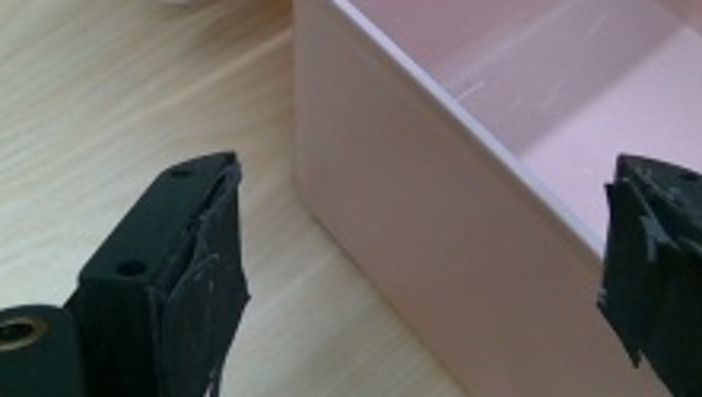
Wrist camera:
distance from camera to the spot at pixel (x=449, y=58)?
29.9 centimetres
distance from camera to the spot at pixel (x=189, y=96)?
28.8 centimetres
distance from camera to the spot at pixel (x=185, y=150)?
27.6 centimetres
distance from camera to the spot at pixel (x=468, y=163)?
14.6 centimetres
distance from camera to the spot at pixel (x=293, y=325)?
24.6 centimetres
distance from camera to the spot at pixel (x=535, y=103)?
29.9 centimetres
